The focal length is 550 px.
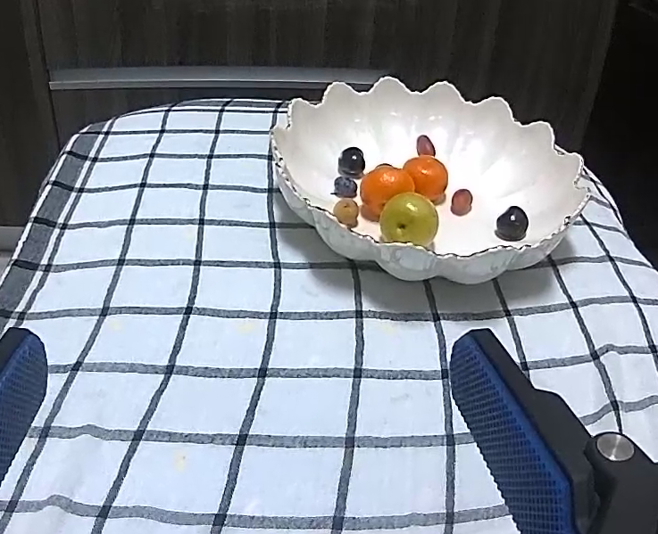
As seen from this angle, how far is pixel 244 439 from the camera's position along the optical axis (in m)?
0.312

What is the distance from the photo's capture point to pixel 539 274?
17.68 inches

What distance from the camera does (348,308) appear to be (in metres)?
0.408

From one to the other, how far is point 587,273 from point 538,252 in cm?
8.9

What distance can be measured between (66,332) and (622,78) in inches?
36.14

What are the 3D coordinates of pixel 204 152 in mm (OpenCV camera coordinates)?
(-127, -117, 545)

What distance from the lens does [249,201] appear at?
1.623 feet

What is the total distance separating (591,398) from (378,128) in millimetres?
346

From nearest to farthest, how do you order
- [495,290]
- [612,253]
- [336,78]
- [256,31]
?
1. [495,290]
2. [612,253]
3. [256,31]
4. [336,78]

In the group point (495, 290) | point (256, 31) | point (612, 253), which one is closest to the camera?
point (495, 290)

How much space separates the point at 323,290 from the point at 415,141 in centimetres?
23.0

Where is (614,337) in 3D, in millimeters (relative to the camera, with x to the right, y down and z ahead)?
(227, 62, 393)

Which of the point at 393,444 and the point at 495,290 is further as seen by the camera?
the point at 495,290

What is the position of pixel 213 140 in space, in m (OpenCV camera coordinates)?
(-0.123, -0.135, 0.568)

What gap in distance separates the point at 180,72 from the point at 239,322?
60.5 cm

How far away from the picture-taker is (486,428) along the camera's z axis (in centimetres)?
10.0

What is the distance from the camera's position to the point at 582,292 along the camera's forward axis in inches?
16.90

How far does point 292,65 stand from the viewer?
85.7 cm

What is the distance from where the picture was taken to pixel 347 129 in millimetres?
548

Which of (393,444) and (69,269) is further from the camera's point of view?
(69,269)

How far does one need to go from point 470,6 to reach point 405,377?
70.0cm

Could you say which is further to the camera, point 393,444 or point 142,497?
point 393,444

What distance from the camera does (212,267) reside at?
1.390 ft
